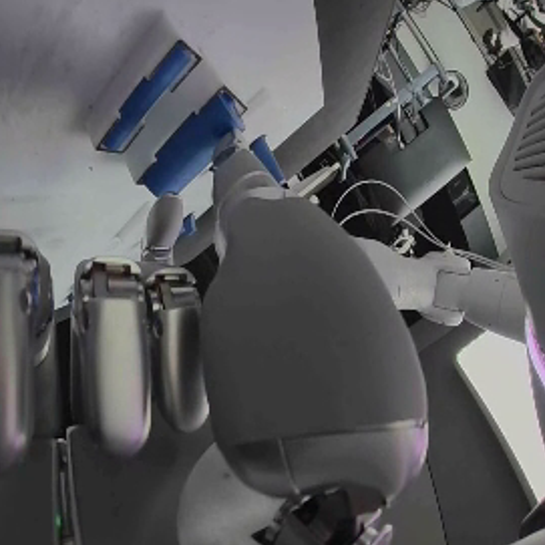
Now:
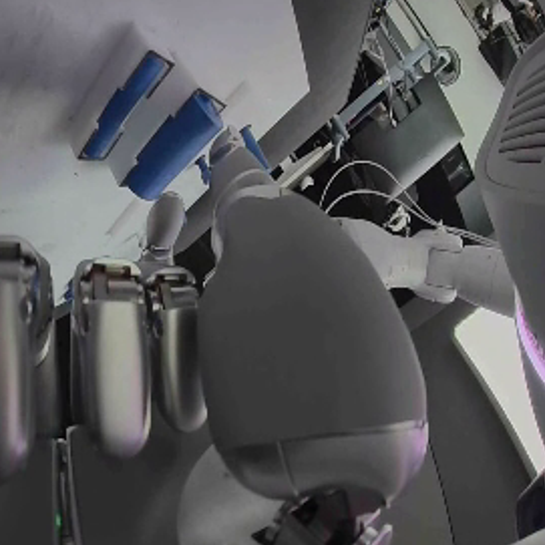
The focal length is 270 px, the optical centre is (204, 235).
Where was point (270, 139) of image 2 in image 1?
[283, 152]
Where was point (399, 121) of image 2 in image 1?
[406, 144]
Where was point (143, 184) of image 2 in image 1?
[161, 182]
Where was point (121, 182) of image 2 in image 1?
[138, 179]
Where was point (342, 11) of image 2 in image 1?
[361, 26]
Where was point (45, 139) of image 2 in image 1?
[63, 126]
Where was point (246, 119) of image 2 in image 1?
[262, 128]
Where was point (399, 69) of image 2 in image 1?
[407, 91]
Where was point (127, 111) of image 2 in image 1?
[150, 104]
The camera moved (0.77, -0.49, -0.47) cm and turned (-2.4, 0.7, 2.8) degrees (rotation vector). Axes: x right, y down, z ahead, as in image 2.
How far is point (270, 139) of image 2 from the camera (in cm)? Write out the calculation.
Same point in image 1: (283, 152)
Lens distortion: too large to triangulate
Estimated depth ≈ 39.2 cm
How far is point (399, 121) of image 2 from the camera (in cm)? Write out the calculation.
Same point in image 1: (406, 144)
Lens distortion: too large to triangulate
Estimated depth ≈ 123.3 cm
